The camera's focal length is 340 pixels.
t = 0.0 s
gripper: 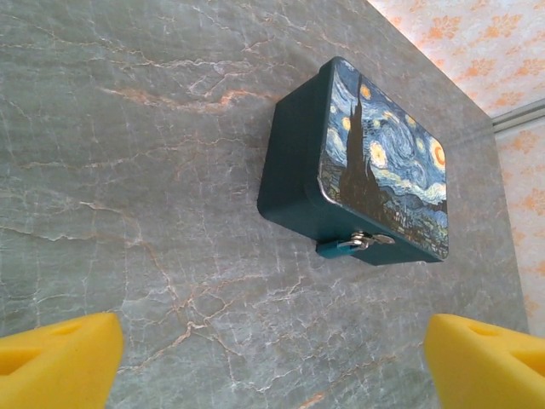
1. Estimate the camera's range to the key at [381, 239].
about 0.269 m
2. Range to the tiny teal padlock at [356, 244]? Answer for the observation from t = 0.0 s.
about 0.283 m
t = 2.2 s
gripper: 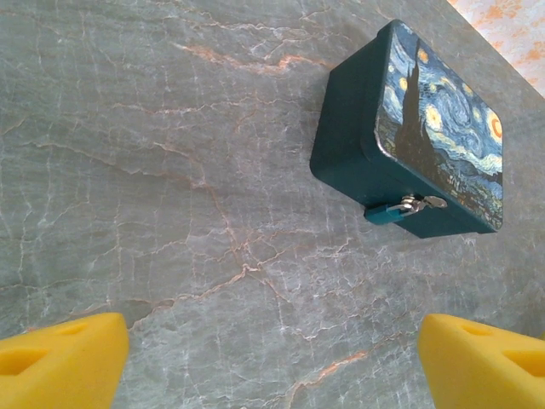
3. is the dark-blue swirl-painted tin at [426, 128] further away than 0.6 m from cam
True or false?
false
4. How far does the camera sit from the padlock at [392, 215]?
about 0.296 m
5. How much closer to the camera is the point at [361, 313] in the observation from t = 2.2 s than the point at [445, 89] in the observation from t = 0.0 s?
0.316 m
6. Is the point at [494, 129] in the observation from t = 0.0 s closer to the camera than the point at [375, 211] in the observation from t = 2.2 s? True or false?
false
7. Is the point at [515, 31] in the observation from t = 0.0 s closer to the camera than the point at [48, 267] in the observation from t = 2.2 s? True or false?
false
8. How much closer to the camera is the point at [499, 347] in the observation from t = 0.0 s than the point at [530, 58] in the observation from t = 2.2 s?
0.551 m
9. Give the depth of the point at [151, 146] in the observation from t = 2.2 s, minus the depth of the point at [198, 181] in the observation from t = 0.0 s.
-0.034 m
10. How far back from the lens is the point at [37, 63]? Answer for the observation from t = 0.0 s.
about 0.199 m
